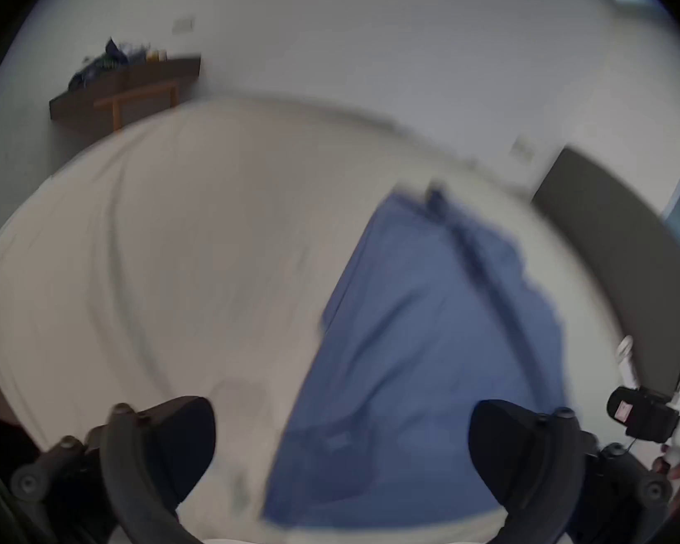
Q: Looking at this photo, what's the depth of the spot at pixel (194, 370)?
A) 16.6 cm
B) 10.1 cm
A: A
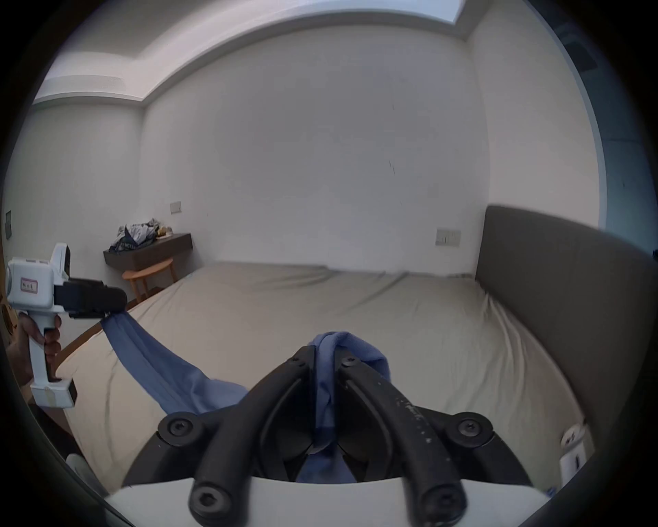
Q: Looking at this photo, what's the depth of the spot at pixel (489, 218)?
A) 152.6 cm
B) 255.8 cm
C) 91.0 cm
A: C
